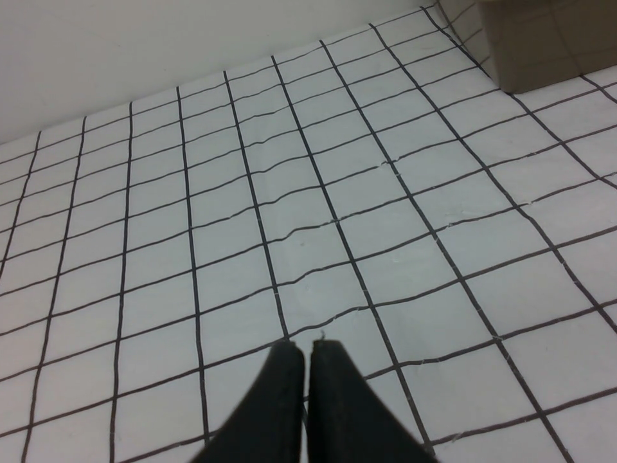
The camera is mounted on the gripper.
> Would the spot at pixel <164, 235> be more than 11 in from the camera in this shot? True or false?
True.
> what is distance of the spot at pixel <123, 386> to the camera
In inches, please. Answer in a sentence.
The spot at pixel <123, 386> has a depth from the camera of 11.7 in.
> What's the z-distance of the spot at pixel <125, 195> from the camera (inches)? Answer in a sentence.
The z-distance from the camera to the spot at pixel <125, 195> is 17.1 in.
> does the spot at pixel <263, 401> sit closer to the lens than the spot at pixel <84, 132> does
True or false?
True.
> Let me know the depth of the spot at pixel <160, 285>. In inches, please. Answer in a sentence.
The photo places the spot at pixel <160, 285> at a depth of 13.8 in.
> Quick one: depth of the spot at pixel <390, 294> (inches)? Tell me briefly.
The depth of the spot at pixel <390, 294> is 11.8 in.
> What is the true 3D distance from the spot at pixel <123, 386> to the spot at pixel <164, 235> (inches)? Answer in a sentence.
The distance from the spot at pixel <123, 386> to the spot at pixel <164, 235> is 4.6 in.
